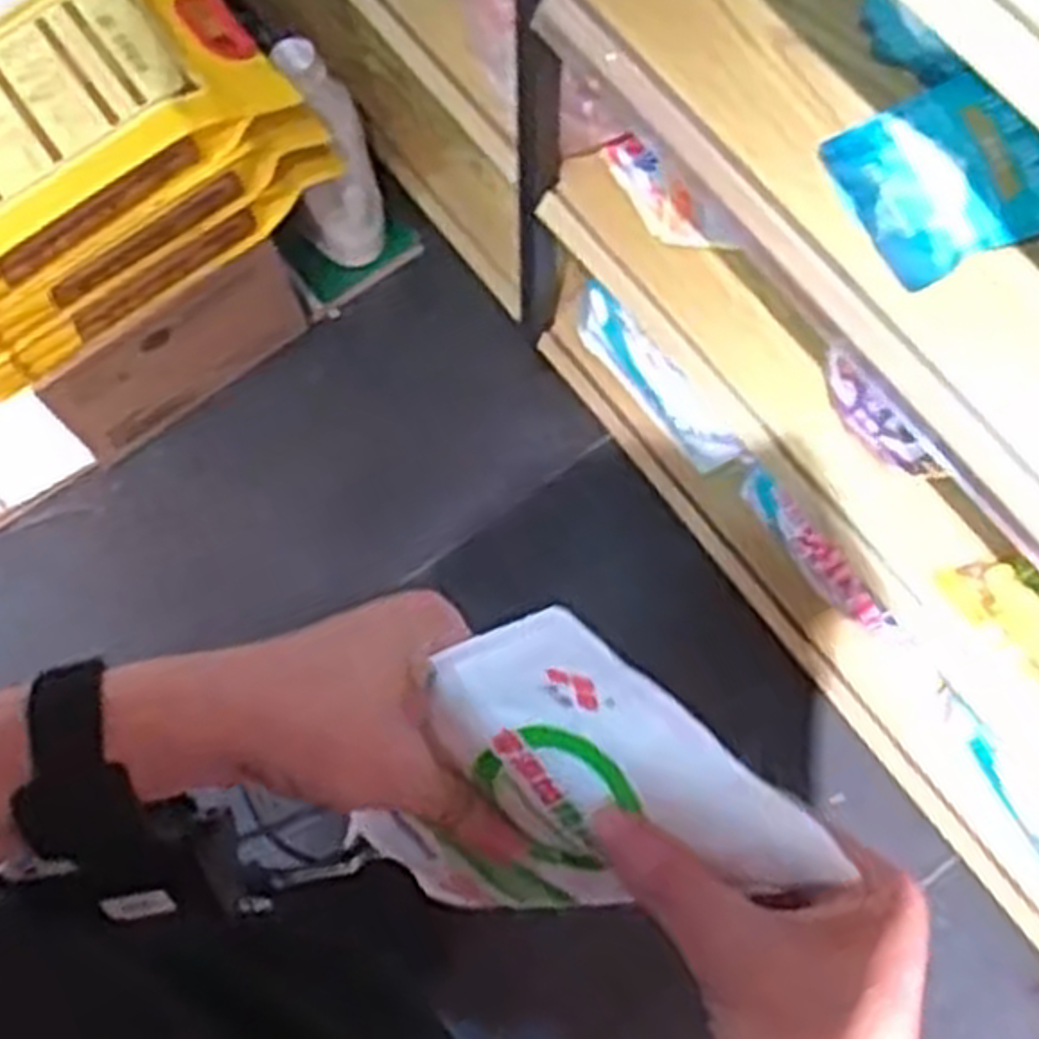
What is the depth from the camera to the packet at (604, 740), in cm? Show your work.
Edge pixels: (467, 637), (788, 896)
Real size parallel to the image plane ≈ 14.3 cm
Size in pixels = sqrt((788 - 467)^2 + (896 - 637)^2) = 412 px
Focal length ≈ 1350 px
Distance from the camera = focal length * real size / size in pixels = 1350 * 14.3 / 412 = 46.9 cm
